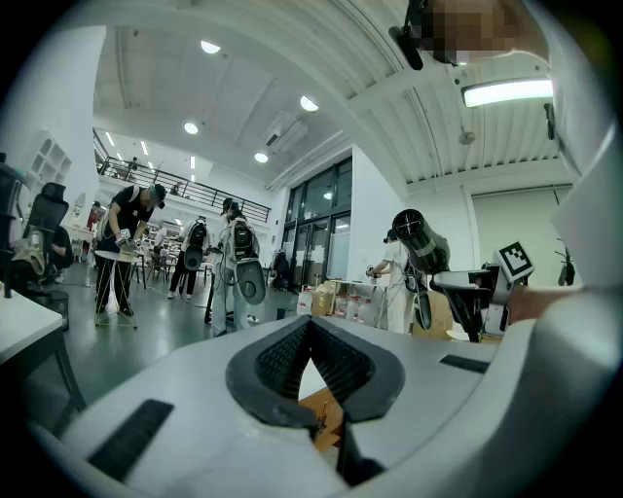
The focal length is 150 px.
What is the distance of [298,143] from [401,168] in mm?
4470

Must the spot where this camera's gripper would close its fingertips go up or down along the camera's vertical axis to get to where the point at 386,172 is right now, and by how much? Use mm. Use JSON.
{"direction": "up", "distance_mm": 1177}

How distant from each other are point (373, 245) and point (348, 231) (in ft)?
3.92

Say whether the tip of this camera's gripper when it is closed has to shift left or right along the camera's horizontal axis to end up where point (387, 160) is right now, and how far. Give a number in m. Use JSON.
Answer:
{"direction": "right", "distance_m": 1.140}

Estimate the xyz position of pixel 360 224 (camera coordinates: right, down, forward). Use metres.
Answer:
(1.171, -0.462, 3.277)

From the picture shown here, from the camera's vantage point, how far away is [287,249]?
6.12m

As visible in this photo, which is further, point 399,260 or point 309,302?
point 309,302

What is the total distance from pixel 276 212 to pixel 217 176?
3377 mm

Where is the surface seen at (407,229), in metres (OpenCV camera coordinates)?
(0.135, -0.021, 0.181)

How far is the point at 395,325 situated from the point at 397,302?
32.2 centimetres

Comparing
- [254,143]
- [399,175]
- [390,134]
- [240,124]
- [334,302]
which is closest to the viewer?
[390,134]

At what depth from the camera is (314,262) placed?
4.71 m

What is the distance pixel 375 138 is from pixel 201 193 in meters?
6.80

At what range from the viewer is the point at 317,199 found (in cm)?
548.5

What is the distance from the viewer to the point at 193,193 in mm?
5182

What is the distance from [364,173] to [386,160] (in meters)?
1.80

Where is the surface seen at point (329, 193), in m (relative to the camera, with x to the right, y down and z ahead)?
(0.685, -1.839, 5.061)

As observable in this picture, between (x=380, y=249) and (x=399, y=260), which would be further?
(x=380, y=249)

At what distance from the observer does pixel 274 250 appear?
6384 mm

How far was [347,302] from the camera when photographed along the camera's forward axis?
2.49m

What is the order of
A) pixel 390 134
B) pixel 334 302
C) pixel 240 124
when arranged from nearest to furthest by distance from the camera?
1. pixel 390 134
2. pixel 334 302
3. pixel 240 124

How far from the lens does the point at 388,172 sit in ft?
6.52

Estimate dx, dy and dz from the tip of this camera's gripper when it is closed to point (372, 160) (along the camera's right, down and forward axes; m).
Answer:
(0.871, -1.235, 1.706)

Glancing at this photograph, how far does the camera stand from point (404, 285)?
5.492ft

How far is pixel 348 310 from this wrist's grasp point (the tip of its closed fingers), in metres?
2.62

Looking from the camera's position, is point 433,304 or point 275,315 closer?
point 433,304

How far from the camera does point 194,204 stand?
5065 millimetres
